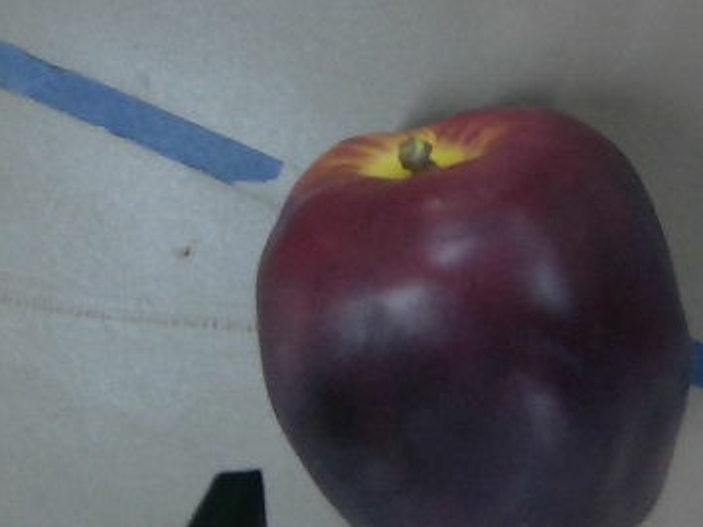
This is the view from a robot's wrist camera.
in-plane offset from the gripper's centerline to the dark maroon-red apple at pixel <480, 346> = 10mm to the left and 31mm up
